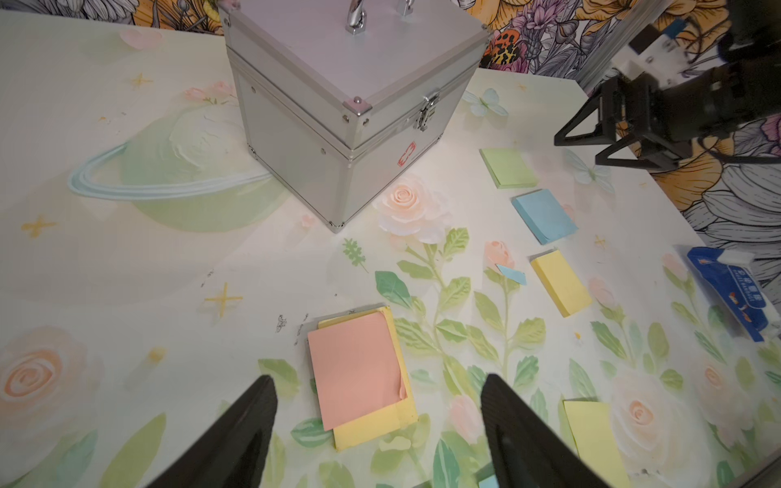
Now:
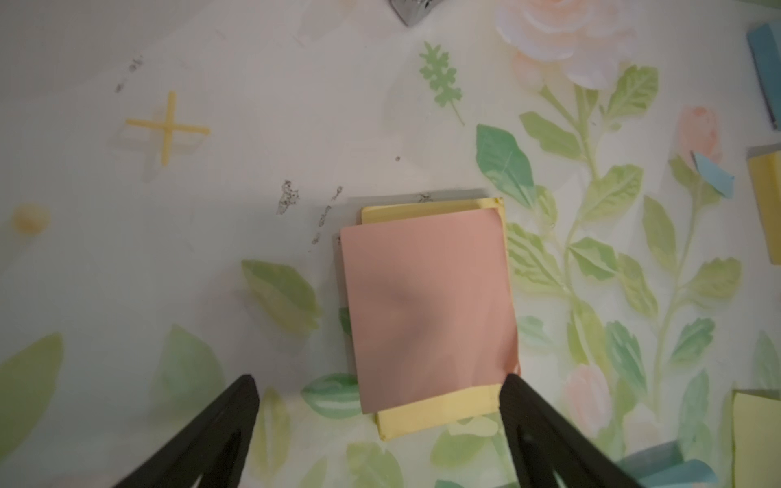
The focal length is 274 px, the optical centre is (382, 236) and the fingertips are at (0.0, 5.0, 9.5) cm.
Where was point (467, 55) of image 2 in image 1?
[366, 240]
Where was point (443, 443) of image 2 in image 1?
[378, 457]
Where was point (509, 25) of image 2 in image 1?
[385, 222]
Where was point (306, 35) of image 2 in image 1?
[288, 246]
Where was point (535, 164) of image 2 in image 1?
[409, 285]
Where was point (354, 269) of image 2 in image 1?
[315, 354]
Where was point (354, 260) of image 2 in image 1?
[315, 349]
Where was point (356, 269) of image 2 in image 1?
[316, 353]
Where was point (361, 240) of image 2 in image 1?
[318, 337]
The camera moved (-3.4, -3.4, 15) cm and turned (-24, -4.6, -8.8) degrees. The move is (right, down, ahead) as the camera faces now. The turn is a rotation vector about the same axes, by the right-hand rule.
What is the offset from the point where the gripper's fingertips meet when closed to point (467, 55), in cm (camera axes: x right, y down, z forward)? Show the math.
Same point in image 1: (366, 240)
Lens distortion: small
With the camera's turn undone = (366, 240) rotated by (24, 4.6, 8.8) degrees = (397, 118)
Shift in x = 397 - 467 = -70 px
Pixels from centre = 397 - 382 = 15 px
Depth = (focal length * move right - pixels from centre * move ahead) / shift = (274 * (-3.4) - 15 * 15) / (-70) = (-931.6 - 225) / (-70) = -1156.6 / (-70) = 16.5 cm
Right of the camera ≈ 5.1 cm
Down from the camera ≈ -10.1 cm
From the fingertips = (right, down, depth) - fingertips = (5.1, -10.1, 16.5) - (0.0, 5.0, 9.5) = (5.1, -15.1, 7.0) cm
Is that point where the fingertips would close? no
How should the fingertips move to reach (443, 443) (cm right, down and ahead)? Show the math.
Same point in image 1: (378, 457)
Lens distortion: small
With the camera's turn undone = (378, 457) rotated by (24, 4.6, 8.8) degrees = (379, 308)
Shift in y = 308 - 443 = -135 px
Pixels from centre = 308 - 236 = 72 px
Depth = (focal length * move down - pixels from centre * move ahead) / shift = (274 * (-3.4) - 72 * 15) / (-135) = (-931.6 - 1080) / (-135) = -2011.6 / (-135) = 14.9 cm
Right of the camera ≈ 3.4 cm
Down from the camera ≈ 10.6 cm
From the fingertips = (right, down, depth) - fingertips = (3.4, 10.6, 14.9) - (0.0, 5.0, 9.5) = (3.4, 5.6, 5.4) cm
Is that point where the fingertips would close? no
